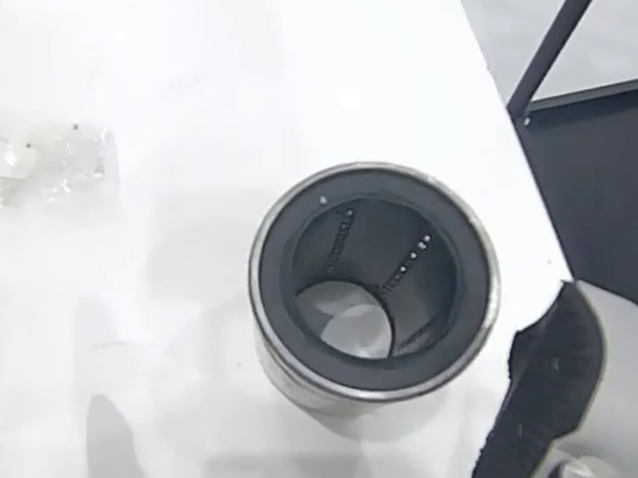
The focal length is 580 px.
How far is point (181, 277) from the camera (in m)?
0.19
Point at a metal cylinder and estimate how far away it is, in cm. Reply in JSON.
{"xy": [371, 271], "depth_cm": 17.1}
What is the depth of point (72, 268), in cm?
19.5
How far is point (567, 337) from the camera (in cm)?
9.2
